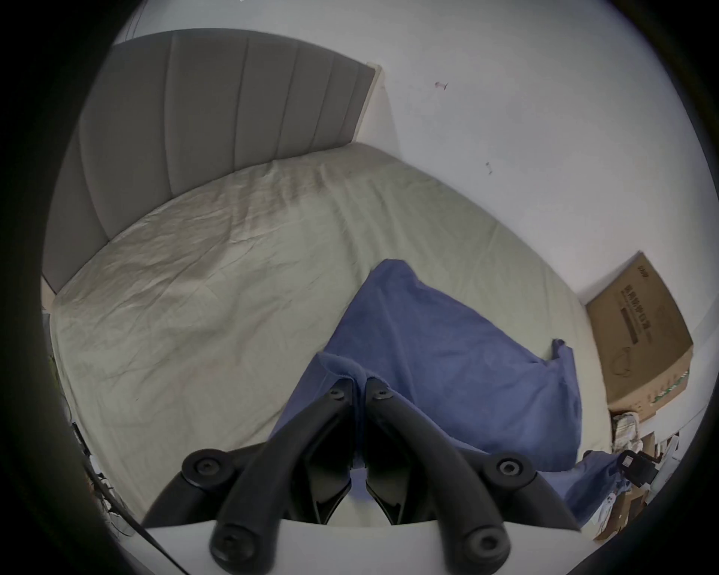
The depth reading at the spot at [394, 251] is 38 cm.
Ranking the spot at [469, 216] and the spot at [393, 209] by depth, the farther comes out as the spot at [469, 216].
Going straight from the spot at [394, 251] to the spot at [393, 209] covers 16 cm.
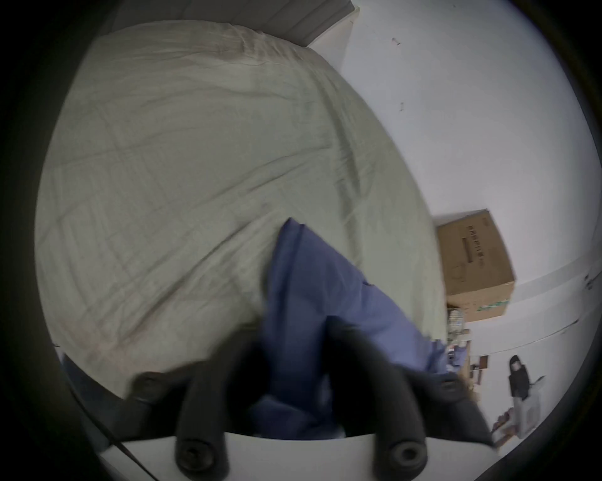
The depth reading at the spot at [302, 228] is 14 cm.
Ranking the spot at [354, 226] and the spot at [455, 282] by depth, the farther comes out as the spot at [455, 282].
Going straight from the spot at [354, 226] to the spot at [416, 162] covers 105 cm.
